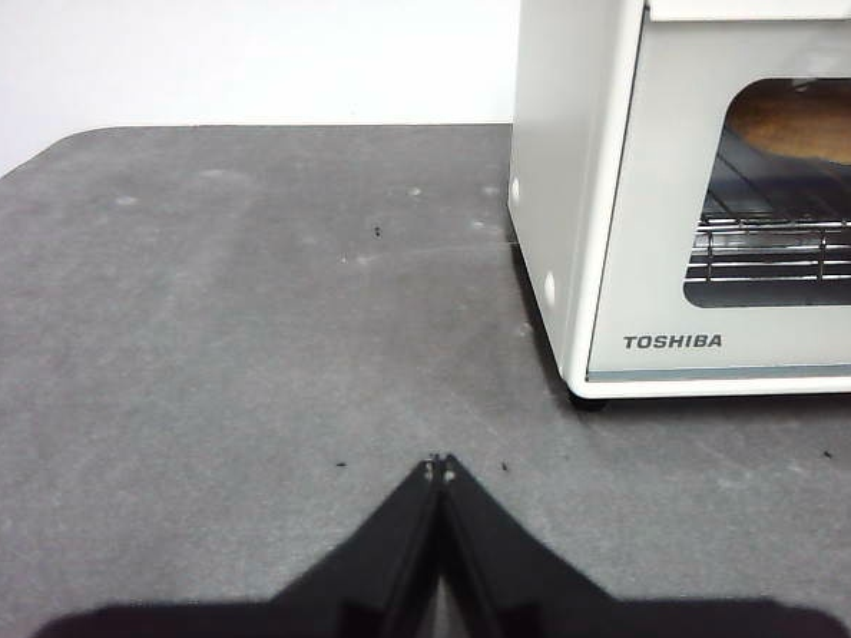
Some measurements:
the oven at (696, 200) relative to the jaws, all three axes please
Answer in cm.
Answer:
Right by 9.0 cm, up by 3.8 cm, forward by 12.9 cm.
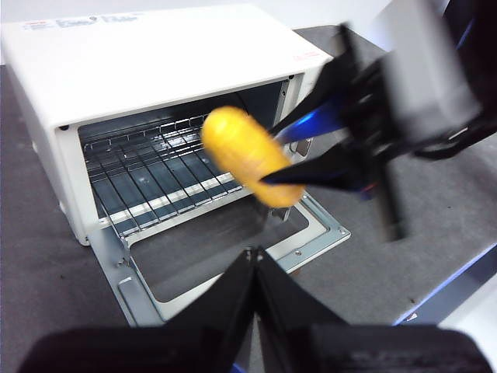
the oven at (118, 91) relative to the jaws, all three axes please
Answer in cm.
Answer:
Left by 13.0 cm, up by 3.8 cm, forward by 24.1 cm.
